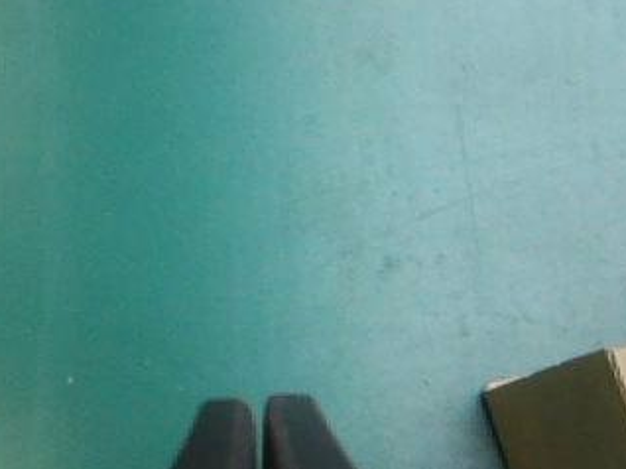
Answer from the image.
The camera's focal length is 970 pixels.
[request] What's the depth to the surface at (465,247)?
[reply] 34.3 centimeters
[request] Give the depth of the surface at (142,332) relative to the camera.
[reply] 33.6 centimeters
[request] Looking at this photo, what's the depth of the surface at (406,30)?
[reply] 36.1 centimeters
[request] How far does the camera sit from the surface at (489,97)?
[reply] 35.5 centimeters
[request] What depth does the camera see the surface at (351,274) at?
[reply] 34.0 centimeters
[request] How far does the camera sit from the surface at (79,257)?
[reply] 34.1 centimeters
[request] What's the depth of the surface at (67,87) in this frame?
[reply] 35.5 centimeters
